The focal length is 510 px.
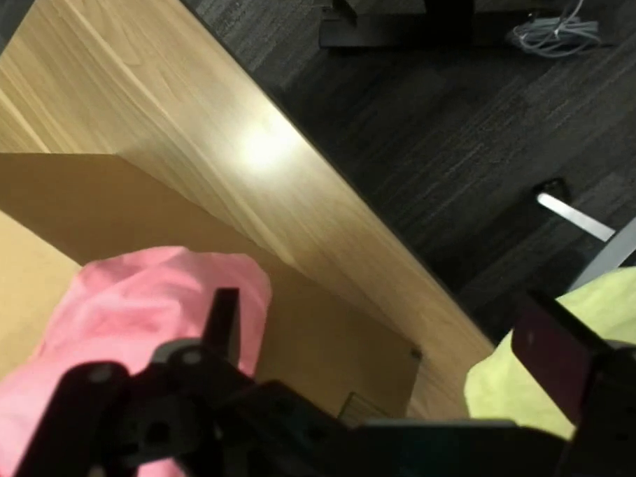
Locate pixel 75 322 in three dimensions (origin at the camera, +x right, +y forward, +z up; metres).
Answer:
(-0.182, 0.372, -0.063)

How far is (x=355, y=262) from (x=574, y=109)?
822 mm

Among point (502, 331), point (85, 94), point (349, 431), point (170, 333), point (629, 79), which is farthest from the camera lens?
point (502, 331)

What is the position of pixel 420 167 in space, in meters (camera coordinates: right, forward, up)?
(0.247, 1.266, 0.173)

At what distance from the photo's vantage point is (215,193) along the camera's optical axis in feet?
2.07

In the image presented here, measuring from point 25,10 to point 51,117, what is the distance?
1120 mm

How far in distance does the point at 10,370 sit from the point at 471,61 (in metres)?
1.12

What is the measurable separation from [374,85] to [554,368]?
1.20 meters

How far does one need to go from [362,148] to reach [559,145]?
0.44 m

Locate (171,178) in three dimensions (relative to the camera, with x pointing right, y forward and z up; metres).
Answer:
(-0.188, 0.645, 0.077)

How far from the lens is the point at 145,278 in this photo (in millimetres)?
358

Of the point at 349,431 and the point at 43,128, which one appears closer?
the point at 349,431

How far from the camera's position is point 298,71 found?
4.321ft

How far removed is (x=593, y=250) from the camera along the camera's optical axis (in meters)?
1.18

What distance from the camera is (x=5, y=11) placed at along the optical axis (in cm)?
153.5

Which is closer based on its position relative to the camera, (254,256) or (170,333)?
(170,333)

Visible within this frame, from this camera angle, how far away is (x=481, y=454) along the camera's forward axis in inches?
3.56

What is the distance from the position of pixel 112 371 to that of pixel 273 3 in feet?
4.44

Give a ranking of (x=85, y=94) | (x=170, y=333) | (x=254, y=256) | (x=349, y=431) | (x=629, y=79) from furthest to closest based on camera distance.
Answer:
(x=629, y=79) → (x=85, y=94) → (x=254, y=256) → (x=170, y=333) → (x=349, y=431)

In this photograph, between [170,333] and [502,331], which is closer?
[170,333]

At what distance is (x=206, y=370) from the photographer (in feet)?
0.36

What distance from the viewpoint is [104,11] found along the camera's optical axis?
0.64 metres

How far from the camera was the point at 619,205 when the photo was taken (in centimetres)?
115.7
